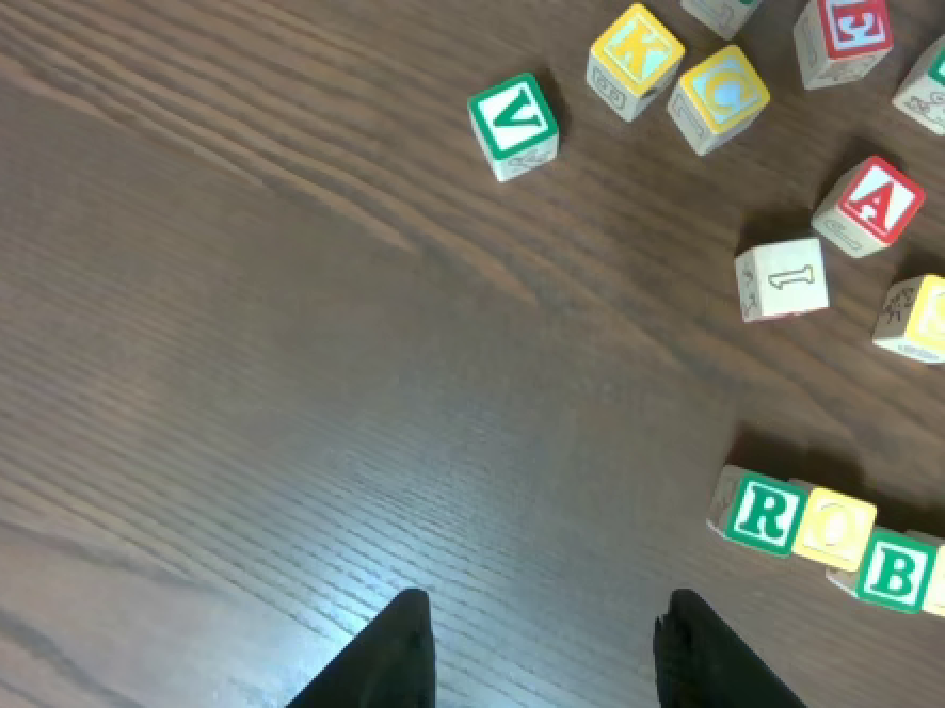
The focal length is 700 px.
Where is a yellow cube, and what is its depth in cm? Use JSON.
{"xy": [931, 318], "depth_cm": 29.3}
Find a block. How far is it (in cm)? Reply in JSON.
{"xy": [717, 103], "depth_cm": 29.3}
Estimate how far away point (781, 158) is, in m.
0.324
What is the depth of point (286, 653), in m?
0.321
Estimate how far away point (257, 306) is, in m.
0.322
